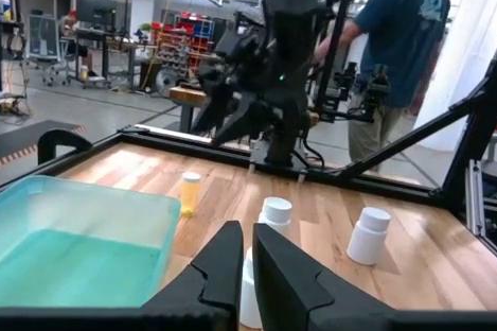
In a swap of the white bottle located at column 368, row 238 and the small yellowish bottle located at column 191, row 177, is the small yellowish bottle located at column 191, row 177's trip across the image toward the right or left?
Right
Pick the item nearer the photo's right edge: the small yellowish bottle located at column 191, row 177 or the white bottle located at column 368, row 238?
The white bottle
